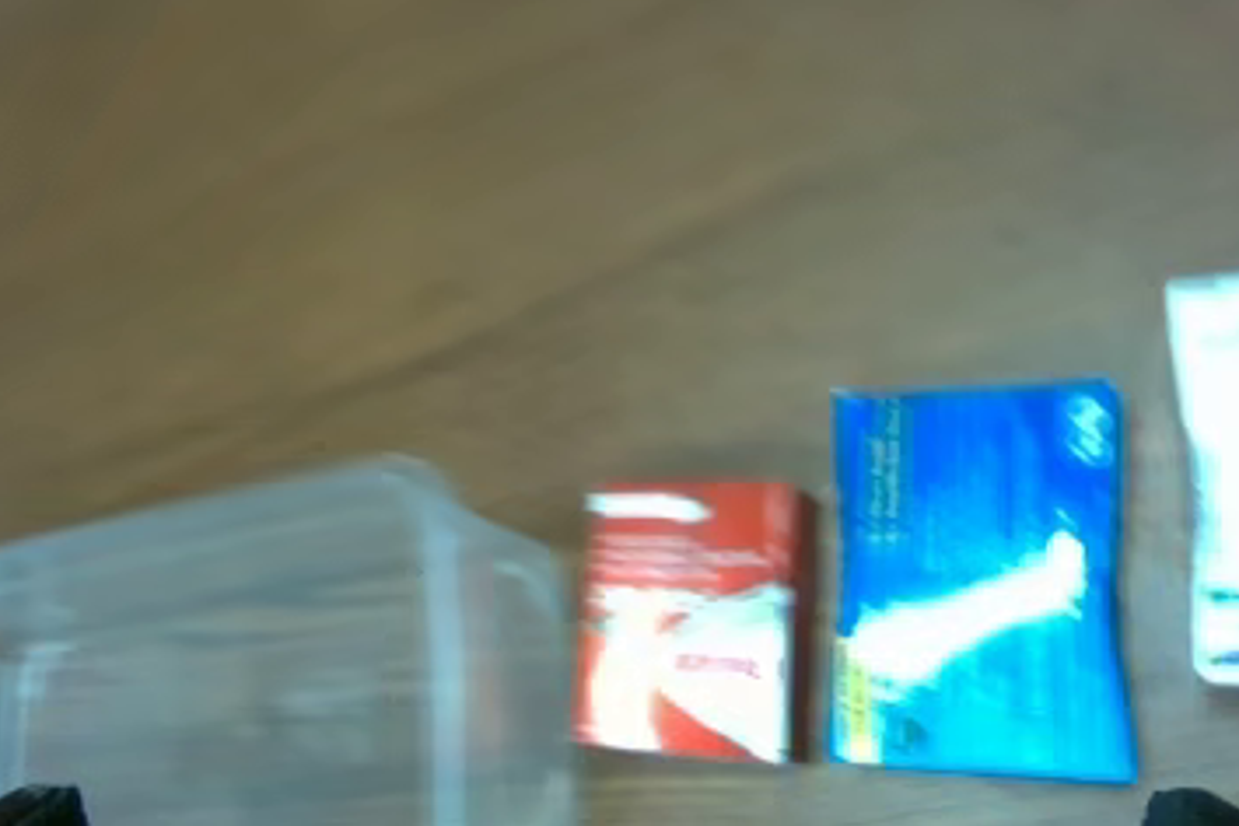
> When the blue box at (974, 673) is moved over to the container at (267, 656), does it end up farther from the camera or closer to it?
farther
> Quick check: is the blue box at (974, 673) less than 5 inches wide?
yes
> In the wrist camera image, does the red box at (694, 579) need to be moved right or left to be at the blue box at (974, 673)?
right
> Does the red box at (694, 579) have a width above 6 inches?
no
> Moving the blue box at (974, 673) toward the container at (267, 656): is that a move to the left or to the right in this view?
left
